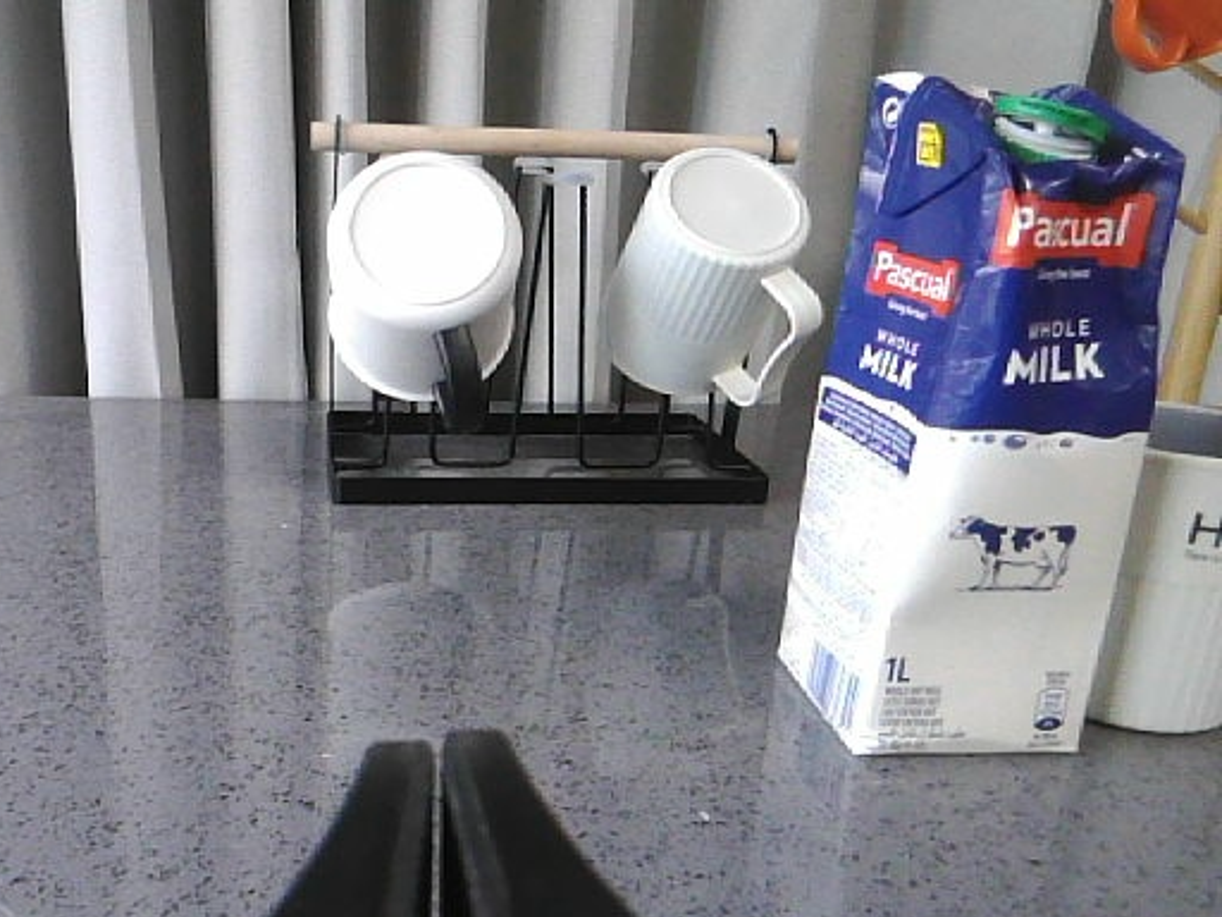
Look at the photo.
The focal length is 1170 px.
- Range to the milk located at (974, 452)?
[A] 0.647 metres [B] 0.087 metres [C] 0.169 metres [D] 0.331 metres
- D
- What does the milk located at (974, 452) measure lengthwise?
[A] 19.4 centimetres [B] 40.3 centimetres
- A
